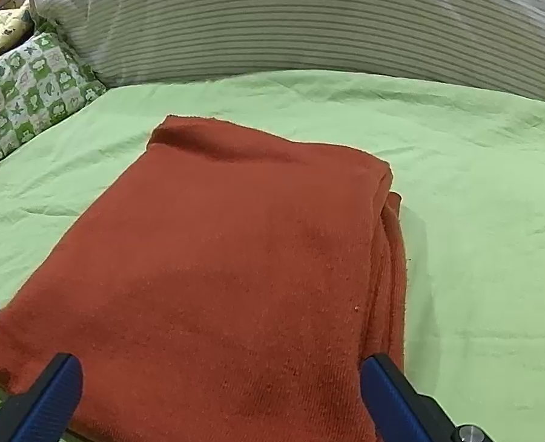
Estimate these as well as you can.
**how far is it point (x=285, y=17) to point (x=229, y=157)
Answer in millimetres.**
About 272 mm, straight-line.

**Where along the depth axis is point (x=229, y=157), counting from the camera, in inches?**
12.7 in, roughly.

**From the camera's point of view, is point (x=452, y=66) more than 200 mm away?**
Yes.

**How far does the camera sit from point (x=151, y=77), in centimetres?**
About 57.6 cm.

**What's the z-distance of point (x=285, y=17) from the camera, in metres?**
Around 0.462 m.

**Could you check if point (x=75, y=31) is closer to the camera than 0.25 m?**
No.

